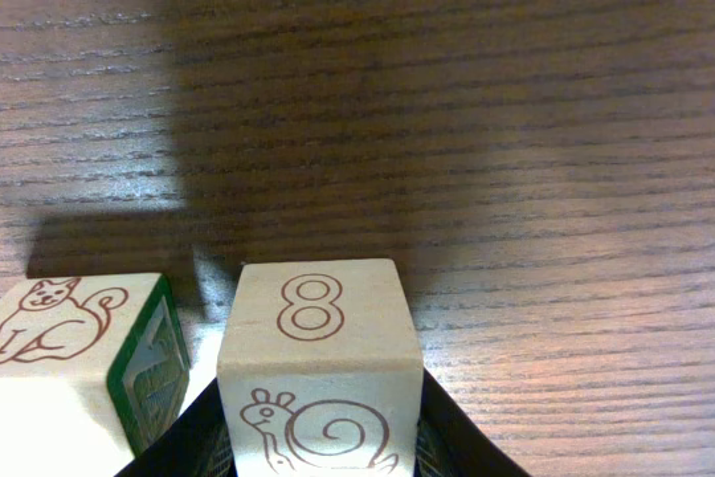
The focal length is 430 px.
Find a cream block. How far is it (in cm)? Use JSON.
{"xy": [318, 359], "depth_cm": 6.6}
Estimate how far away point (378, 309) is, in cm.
7.5
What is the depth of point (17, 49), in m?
0.069
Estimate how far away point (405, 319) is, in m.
0.072
